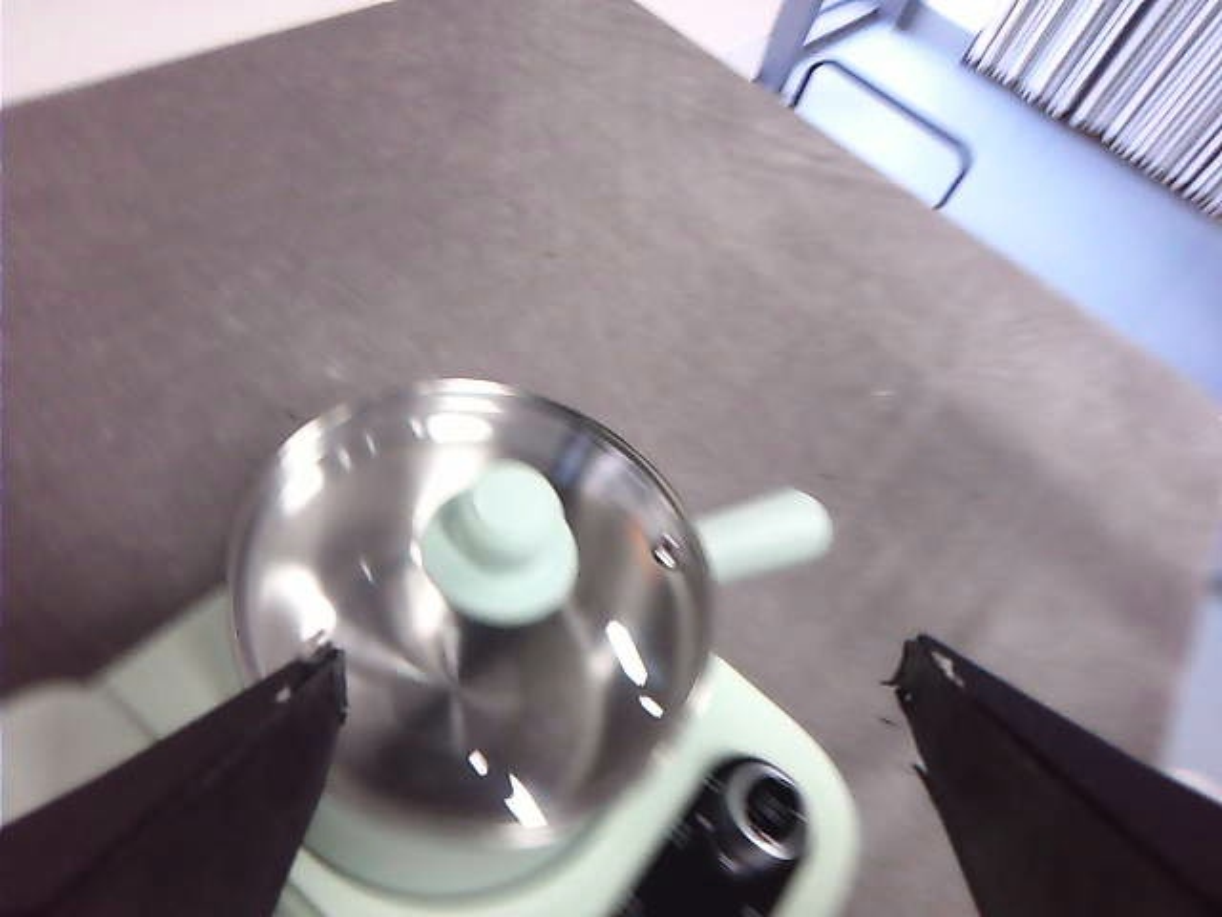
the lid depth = 25.5 centimetres.
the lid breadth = 15.3 centimetres.
